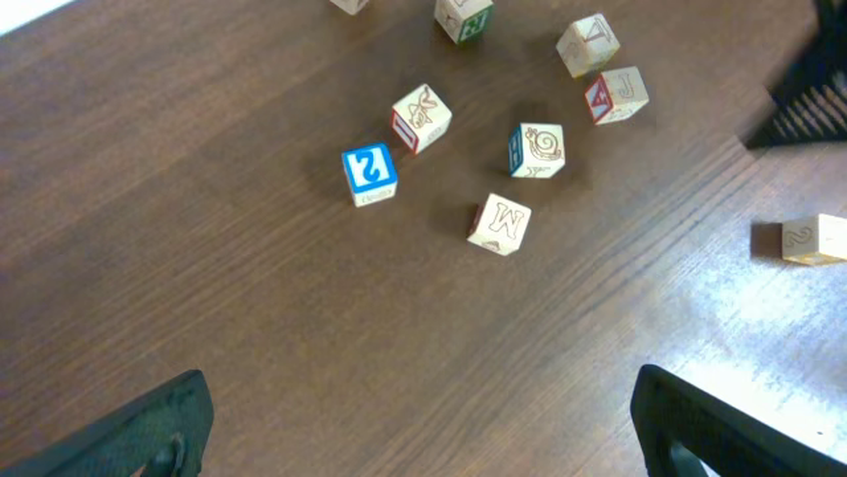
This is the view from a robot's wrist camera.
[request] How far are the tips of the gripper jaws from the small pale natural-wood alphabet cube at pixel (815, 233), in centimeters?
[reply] About 36.4 centimeters.
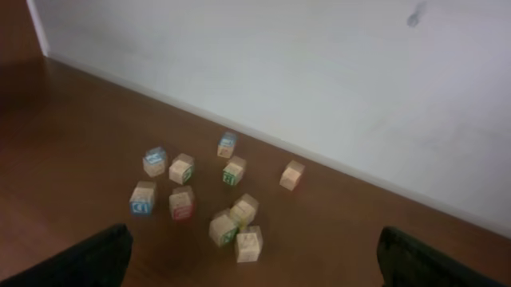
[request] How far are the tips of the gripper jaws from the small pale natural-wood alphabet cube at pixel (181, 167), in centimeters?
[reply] About 41.8 centimeters.
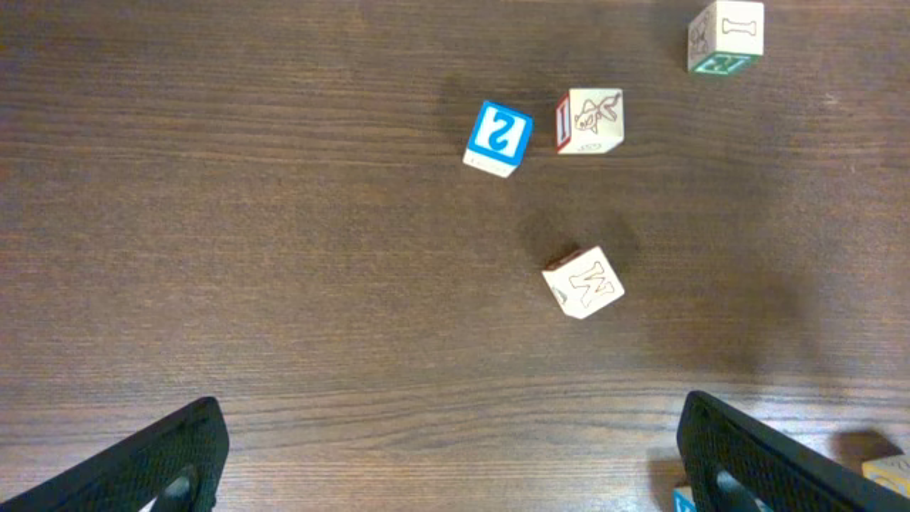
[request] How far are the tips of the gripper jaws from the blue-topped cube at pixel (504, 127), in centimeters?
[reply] About 19.2 centimeters.
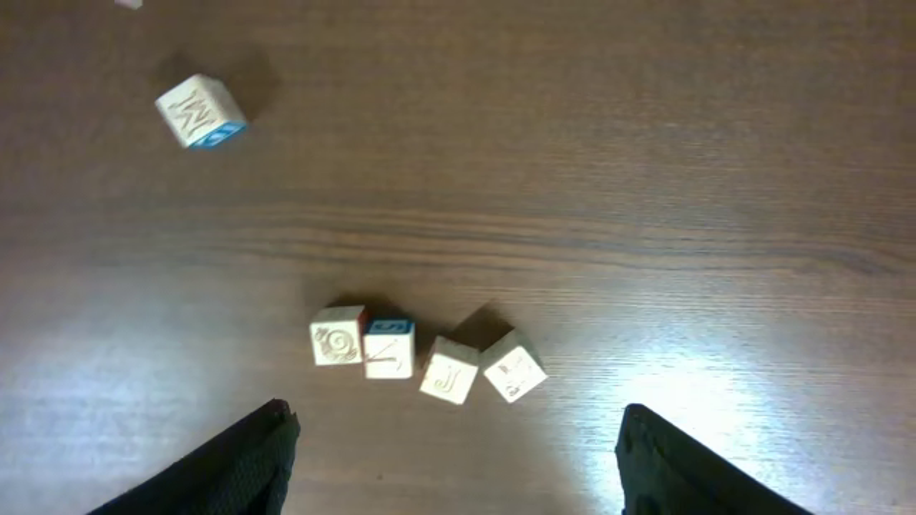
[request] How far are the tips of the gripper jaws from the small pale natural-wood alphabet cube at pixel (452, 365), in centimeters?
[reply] About 20.6 centimeters.
